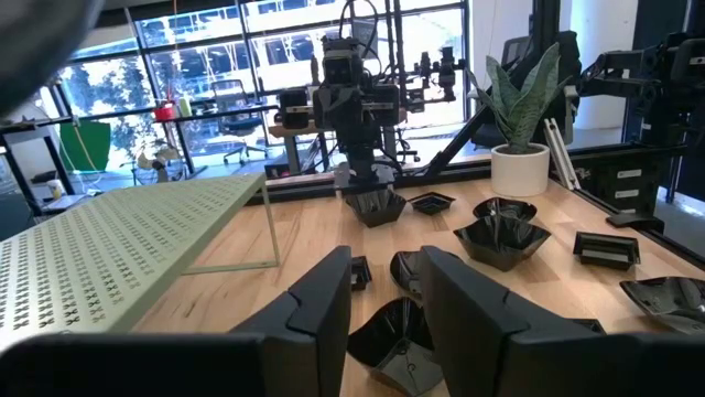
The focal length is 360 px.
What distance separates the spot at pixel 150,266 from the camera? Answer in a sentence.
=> It's roughly 25.5 centimeters from the lens.
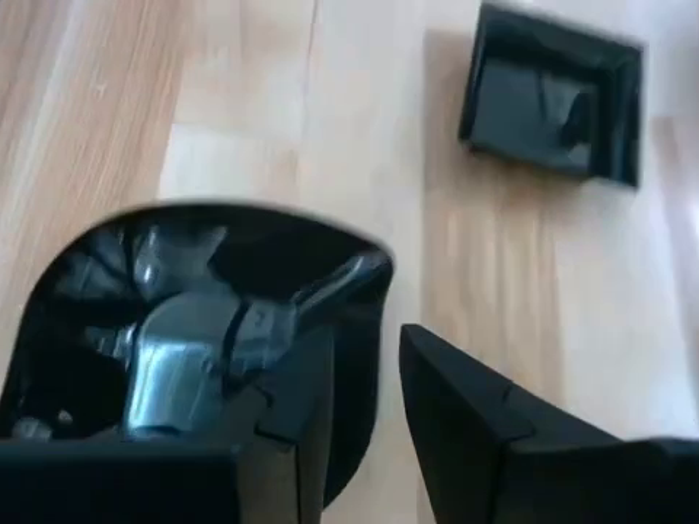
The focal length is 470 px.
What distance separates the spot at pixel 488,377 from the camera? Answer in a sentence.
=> It's roughly 7.8 centimeters from the lens.
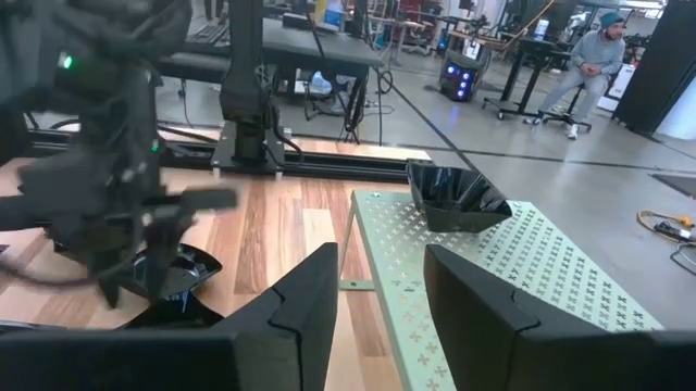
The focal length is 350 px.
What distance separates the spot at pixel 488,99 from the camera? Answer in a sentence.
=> It's roughly 480.8 centimeters from the lens.
